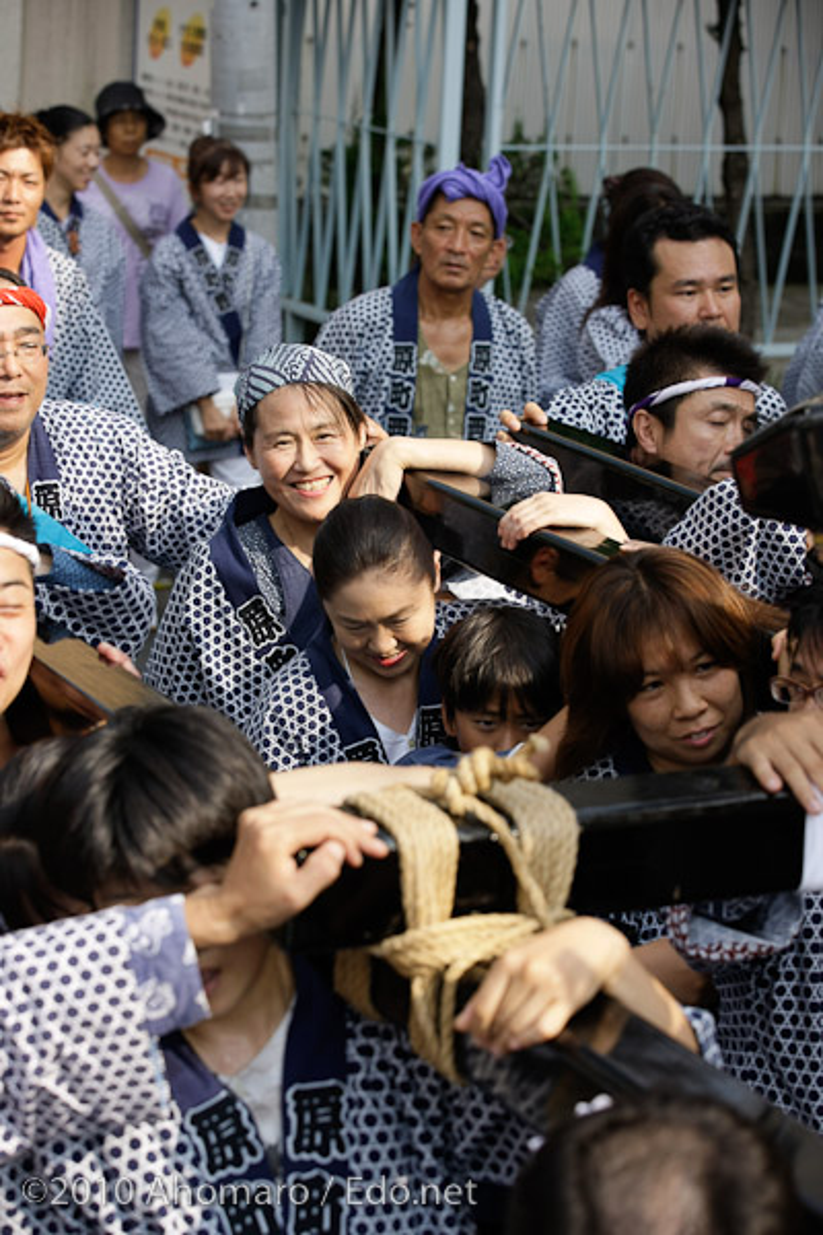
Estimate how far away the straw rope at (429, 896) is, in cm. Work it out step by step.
Edges: (462, 759), (460, 1080)
Real size ≈ 27.2 cm
Size in pixels = √((462 - 460)² + (1080 - 759)²) = 321 px
Focal length ≈ 1640 px
Distance from the camera = focal length × real size / size in pixels = 1640 × 27.2 / 321 = 139.0 cm
